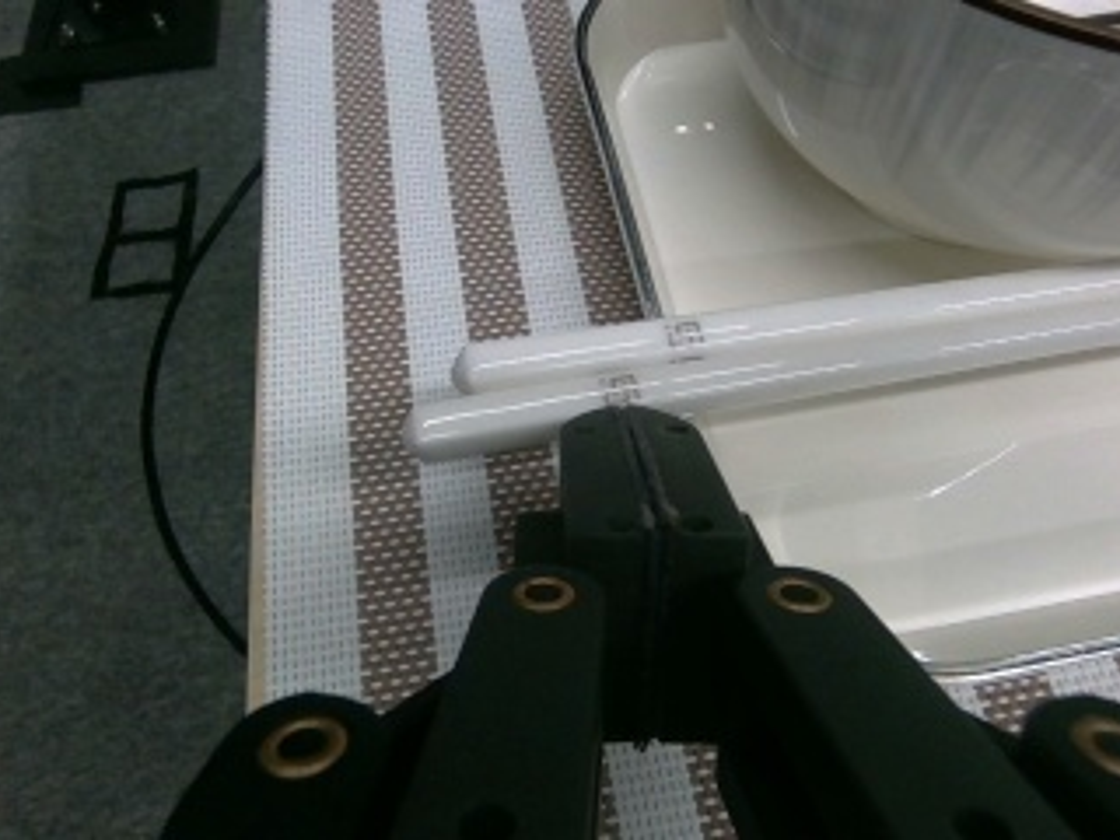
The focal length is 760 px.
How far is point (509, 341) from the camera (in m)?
0.111
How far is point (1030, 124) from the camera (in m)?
0.090
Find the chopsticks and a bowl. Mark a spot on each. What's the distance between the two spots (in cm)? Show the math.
Chopsticks: at (901, 330), depth ≈ 11.3 cm
Bowl: at (1006, 141), depth ≈ 9.4 cm
Difference in the image plane ≈ 2.2 cm
Depth difference = 11.3 - 9.4 = 1.9 cm
Straight-line distance = √(difference in the image plane² + depth difference²) = √(2.2² + 1.9²) = 2.9 cm
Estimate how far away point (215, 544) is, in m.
0.818
